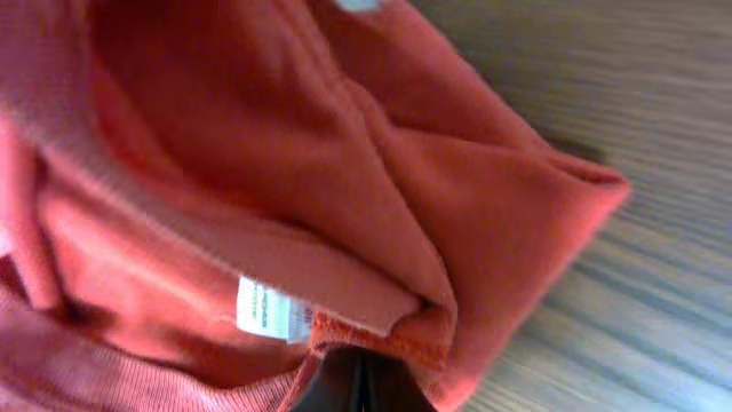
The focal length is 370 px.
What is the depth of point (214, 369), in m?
0.120
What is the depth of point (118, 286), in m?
0.128
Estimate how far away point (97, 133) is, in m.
0.110
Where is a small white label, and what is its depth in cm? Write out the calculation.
Position in the image: (265, 309)
Opposite edges: (266, 336), (279, 292)
Size in the image = √((279 - 266)² + (336 - 292)²) = 46 px
Real size ≈ 1.3 cm
Depth = focal length × real size / size in the image = 370 × 1.3 / 46 = 10.5 cm
